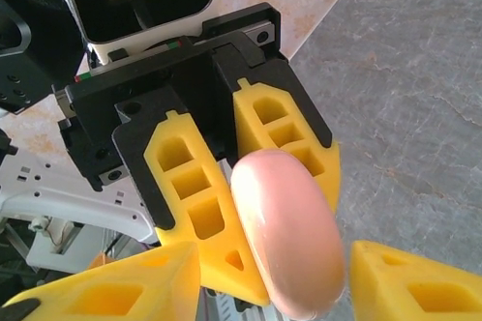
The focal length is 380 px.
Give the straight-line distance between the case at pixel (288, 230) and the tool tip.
0.7 centimetres

